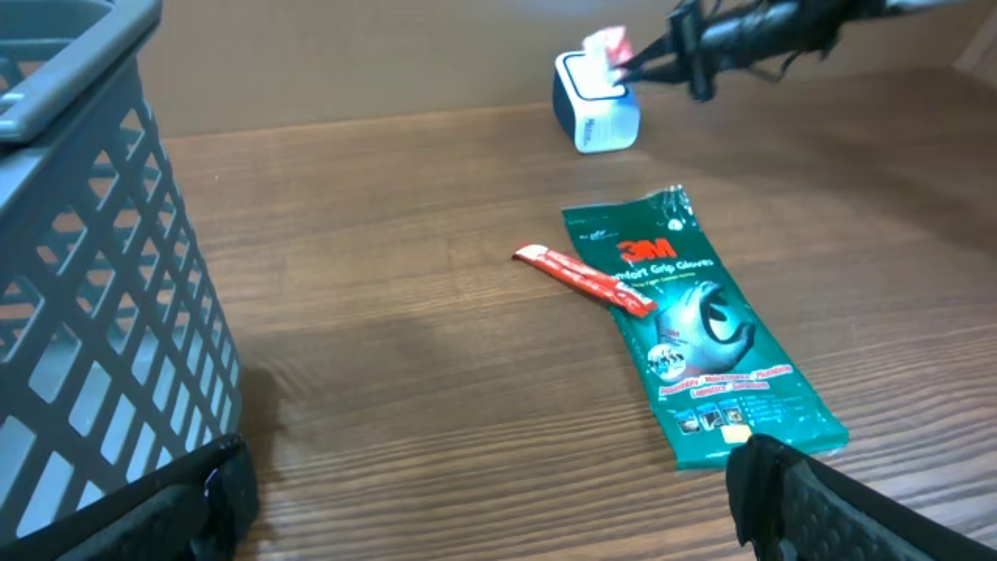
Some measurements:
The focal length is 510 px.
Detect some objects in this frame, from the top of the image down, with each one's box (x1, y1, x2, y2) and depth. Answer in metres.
gray plastic basket: [0, 0, 240, 544]; 0.205 m
green glove package: [564, 187, 847, 469]; 0.399 m
red stick packet: [514, 245, 656, 318]; 0.459 m

